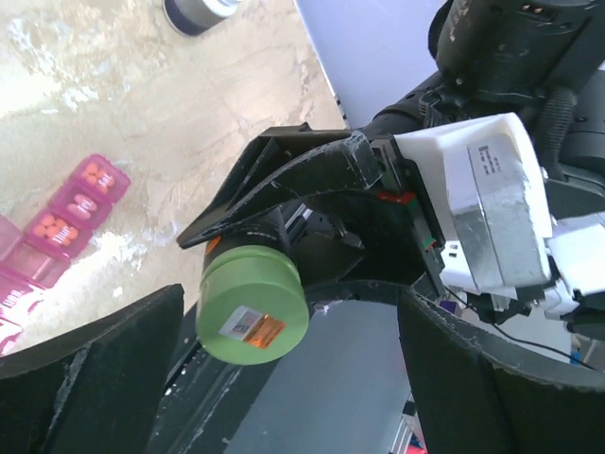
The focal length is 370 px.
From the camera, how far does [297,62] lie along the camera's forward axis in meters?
0.55

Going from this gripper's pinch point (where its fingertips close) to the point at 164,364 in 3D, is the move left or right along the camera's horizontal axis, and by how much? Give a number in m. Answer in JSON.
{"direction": "left", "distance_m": 0.042}

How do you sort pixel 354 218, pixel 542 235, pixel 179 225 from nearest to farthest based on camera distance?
pixel 542 235, pixel 354 218, pixel 179 225

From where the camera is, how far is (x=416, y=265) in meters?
0.18

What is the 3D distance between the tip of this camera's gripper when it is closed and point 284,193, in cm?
5.0

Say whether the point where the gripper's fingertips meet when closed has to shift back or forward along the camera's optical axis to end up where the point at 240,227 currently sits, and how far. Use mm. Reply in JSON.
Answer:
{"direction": "forward", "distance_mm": 44}

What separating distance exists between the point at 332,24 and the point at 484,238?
59.0cm

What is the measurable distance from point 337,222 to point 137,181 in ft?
0.73

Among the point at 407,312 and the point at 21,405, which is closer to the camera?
the point at 21,405

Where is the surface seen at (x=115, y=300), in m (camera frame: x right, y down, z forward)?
(-0.180, 0.066, 0.341)

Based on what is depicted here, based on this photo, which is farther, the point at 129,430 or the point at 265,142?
the point at 265,142

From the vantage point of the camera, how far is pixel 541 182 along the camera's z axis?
11.8 centimetres

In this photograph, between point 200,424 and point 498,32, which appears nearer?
point 498,32

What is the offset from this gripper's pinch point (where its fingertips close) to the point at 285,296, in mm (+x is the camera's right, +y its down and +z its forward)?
(-2, 4, 11)

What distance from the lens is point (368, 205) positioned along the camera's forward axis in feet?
0.60

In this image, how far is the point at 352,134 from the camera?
14.4 centimetres

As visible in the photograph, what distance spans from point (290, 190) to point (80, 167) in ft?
0.74

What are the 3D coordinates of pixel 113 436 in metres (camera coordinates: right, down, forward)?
(-0.050, 0.053, 0.094)

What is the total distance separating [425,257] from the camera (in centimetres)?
17.6

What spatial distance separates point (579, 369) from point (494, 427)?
0.064 feet

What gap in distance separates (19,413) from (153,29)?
0.41 m

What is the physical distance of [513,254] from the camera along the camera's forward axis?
115 millimetres

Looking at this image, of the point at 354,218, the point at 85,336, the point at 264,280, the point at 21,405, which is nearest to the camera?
the point at 21,405

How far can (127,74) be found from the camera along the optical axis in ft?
1.16

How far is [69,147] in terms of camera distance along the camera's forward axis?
314 millimetres

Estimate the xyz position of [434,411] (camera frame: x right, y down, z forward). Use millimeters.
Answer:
(36, 52, 104)

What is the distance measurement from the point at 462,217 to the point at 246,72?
0.43 m
